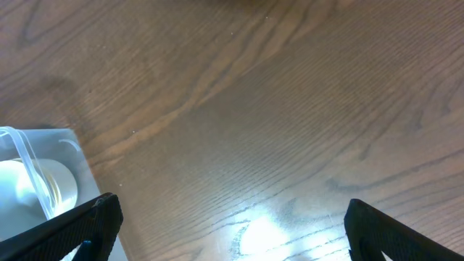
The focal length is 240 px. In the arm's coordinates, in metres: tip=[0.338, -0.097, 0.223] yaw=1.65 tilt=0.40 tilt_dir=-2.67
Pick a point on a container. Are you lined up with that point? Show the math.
Container: pixel (38, 159)
Spot straight below the gripper: (257, 144)
Gap right in the image ~ -0.252 m
Gap up in the image ~ -0.013 m
Image right, in the arm's axes = (cos(yaw), sin(yaw)) = (cos(1.65), sin(1.65)) = (-0.079, 0.997)
Image up, in the arm's axes = (-sin(yaw), cos(yaw)) = (-0.997, -0.079)
Move = gap right * image right + gap up * image up = -0.252 * (-0.079, 0.997) + (-0.013) * (-0.997, -0.079) = (0.033, -0.250) m
Target = tip + move = (0.338, -0.097) + (0.033, -0.250) = (0.371, -0.347) m
Distance to move = sqrt(0.033**2 + (-0.250)**2) = 0.252 m
Lined up (within 0.02 m)? 0.252 >= 0.02, so no
